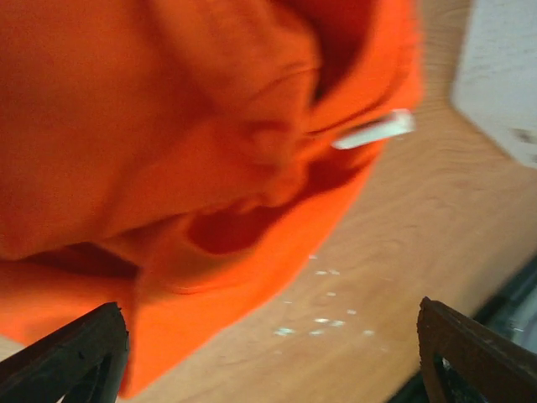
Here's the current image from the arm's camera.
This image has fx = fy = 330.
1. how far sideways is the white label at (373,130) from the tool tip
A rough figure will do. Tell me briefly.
About 36 mm right.
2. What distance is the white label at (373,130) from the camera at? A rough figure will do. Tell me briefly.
Looks like 116 mm.
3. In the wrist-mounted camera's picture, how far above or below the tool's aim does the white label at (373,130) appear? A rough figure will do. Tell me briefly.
Move 46 mm up.
